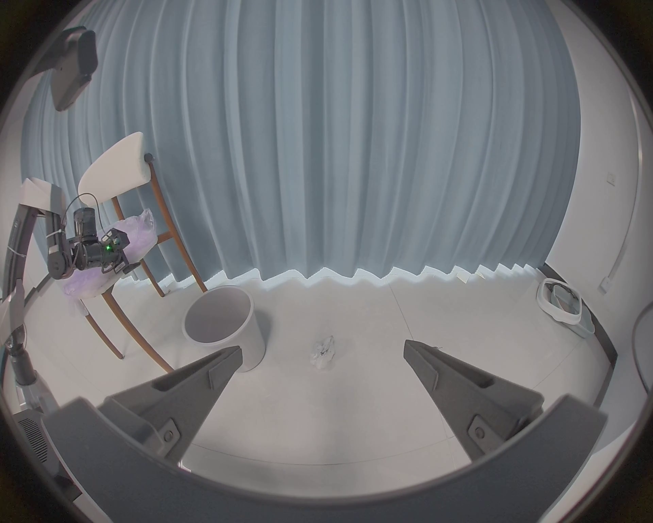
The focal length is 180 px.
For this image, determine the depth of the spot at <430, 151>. 57.6 cm
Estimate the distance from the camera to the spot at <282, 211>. 76.5 cm
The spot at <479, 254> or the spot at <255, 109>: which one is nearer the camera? the spot at <255, 109>
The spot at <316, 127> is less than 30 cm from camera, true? no
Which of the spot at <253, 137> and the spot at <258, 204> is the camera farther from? the spot at <258, 204>
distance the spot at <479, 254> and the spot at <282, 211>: 109.7 cm
